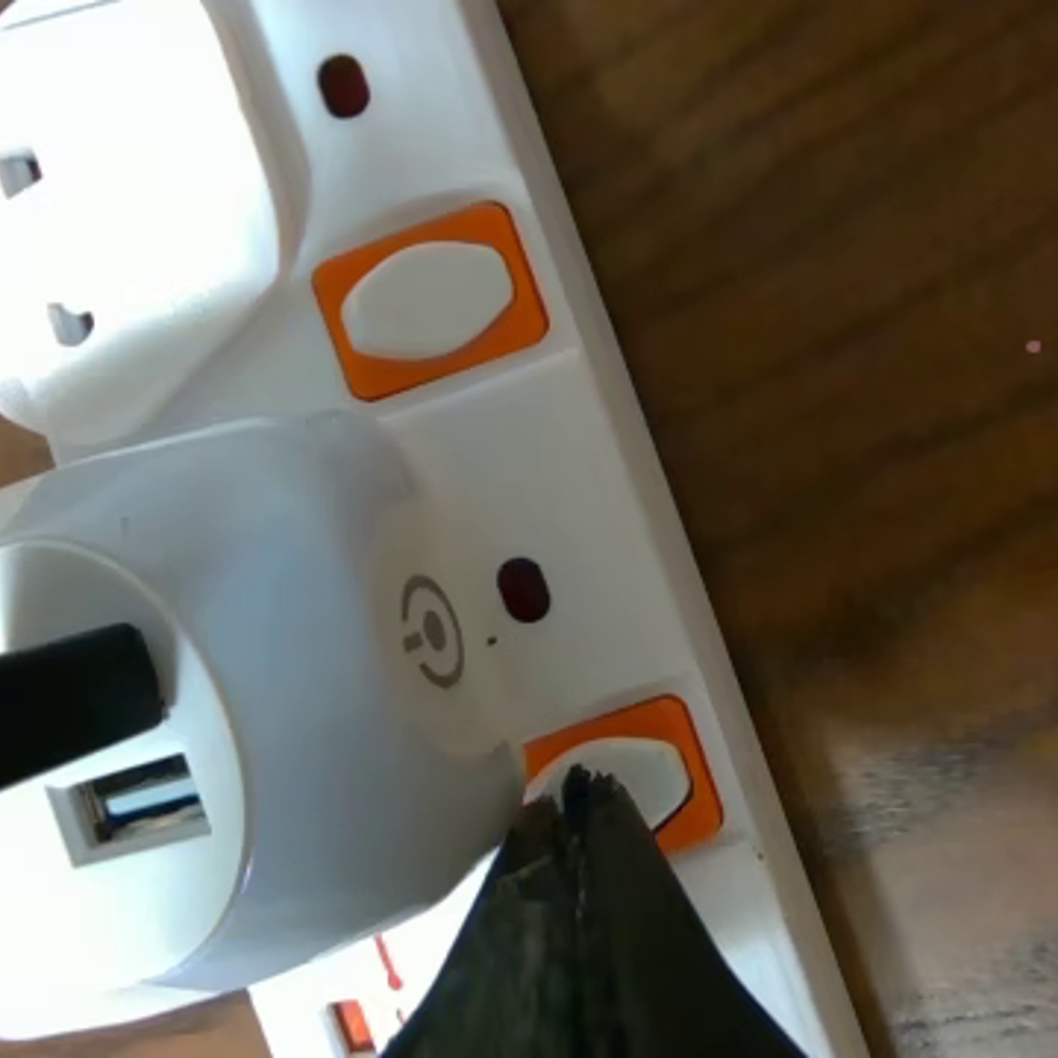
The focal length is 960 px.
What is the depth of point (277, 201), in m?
0.10
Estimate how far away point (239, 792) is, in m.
0.07
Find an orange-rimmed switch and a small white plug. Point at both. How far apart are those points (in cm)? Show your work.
Orange-rimmed switch: at (427, 295), depth ~ 9.8 cm
Small white plug: at (92, 207), depth ~ 10.4 cm
Offset in the image plane ~ 3.9 cm
Depth offset = 10.4 - 9.8 = 0.6 cm
Straight-line distance = sqrt(offset in the image plane**2 + depth offset**2) = sqrt(3.9**2 + 0.6**2) = 3.9 cm
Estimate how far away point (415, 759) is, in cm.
7.3
